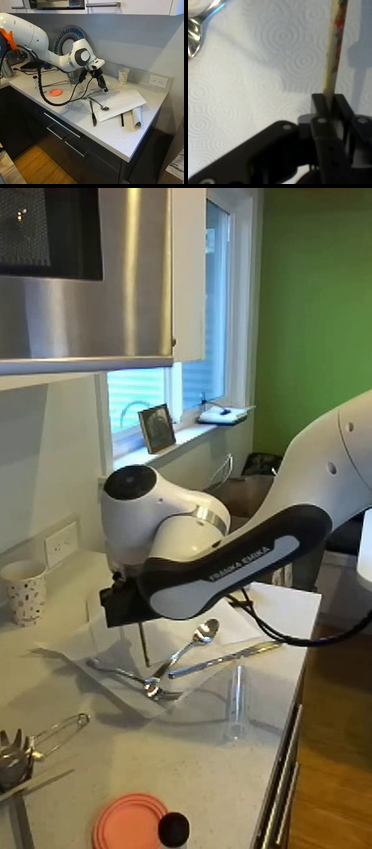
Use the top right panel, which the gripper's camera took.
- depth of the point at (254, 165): 9.6 centimetres.
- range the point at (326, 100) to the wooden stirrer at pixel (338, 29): 4.8 centimetres.
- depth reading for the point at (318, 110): 14.5 centimetres.
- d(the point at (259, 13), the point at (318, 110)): 8.4 centimetres.
